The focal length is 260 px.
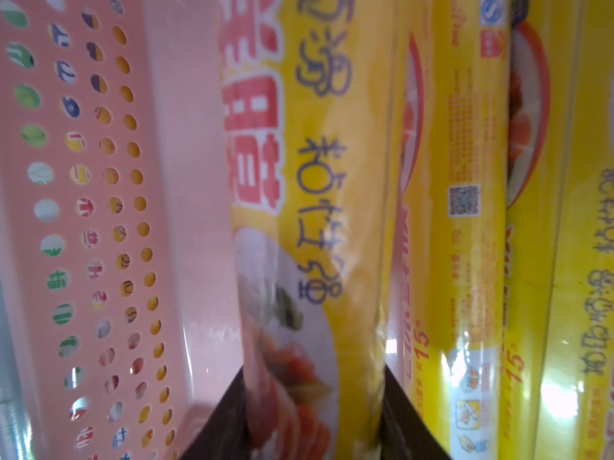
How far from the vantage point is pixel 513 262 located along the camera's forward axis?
0.102 meters

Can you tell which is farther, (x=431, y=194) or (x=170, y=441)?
(x=170, y=441)

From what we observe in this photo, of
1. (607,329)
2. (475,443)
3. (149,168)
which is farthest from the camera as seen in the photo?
(149,168)

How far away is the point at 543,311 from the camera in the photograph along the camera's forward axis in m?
0.097

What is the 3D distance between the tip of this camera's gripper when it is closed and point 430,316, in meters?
0.055

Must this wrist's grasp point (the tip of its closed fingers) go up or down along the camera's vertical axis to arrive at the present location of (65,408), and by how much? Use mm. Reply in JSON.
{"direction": "down", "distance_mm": 30}

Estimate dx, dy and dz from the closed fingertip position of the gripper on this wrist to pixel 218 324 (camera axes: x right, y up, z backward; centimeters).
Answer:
(-6.3, -1.2, -8.6)

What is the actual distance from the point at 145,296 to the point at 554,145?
21.1cm

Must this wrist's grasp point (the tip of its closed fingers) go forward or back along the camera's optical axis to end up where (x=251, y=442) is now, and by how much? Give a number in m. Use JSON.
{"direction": "back", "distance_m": 0.028}

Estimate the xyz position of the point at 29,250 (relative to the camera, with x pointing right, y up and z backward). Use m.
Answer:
(-0.120, -0.008, -0.112)

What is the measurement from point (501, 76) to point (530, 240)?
0.187 ft

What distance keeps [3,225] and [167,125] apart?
9.2 cm

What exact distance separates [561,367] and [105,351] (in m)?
0.209

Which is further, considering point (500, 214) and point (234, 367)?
point (234, 367)

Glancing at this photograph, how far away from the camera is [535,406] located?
0.104 meters

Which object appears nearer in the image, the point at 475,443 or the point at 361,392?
the point at 361,392

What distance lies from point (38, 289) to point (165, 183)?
3.24 inches

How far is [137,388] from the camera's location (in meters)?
0.158

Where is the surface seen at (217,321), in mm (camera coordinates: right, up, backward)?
(-62, -60, -181)

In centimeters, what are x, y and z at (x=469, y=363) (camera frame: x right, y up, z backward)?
(6.6, -5.1, -10.6)

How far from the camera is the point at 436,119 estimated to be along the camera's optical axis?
9.5 centimetres

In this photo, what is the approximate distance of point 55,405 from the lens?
0.122 meters

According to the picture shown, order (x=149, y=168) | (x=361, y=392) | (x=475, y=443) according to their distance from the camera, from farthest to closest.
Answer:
1. (x=149, y=168)
2. (x=475, y=443)
3. (x=361, y=392)

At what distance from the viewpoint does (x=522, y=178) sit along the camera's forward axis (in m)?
0.096

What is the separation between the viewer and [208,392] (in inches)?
7.64

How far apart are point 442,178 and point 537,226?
0.038m

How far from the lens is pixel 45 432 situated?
0.120 m
